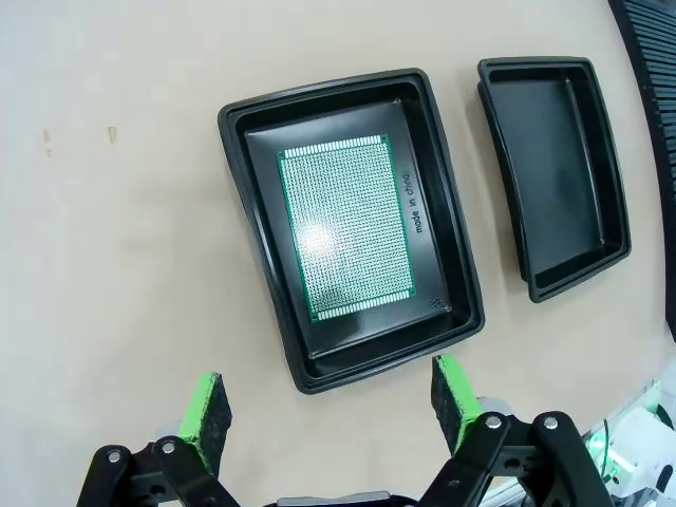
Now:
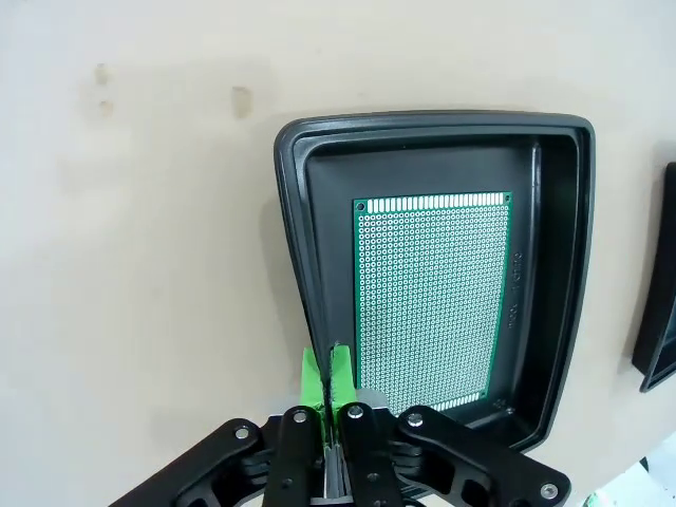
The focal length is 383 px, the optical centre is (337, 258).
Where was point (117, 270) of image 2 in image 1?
[57, 246]
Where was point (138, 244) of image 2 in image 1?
[66, 228]
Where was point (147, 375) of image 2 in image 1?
[78, 313]
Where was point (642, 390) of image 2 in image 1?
[533, 298]
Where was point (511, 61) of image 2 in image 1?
[266, 62]
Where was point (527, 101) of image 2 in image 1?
[284, 83]
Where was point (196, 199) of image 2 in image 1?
[91, 195]
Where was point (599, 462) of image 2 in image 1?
[547, 399]
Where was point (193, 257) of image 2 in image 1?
[93, 229]
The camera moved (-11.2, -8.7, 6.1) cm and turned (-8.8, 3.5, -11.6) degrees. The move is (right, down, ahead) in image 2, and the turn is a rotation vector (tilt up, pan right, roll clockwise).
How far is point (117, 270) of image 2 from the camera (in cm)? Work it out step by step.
In image 1: (57, 246)
Lens distortion: too large to triangulate
Depth ~ 13.7 cm
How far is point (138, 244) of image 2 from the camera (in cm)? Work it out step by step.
In image 1: (66, 228)
Lens distortion: too large to triangulate
Depth ~ 13.7 cm
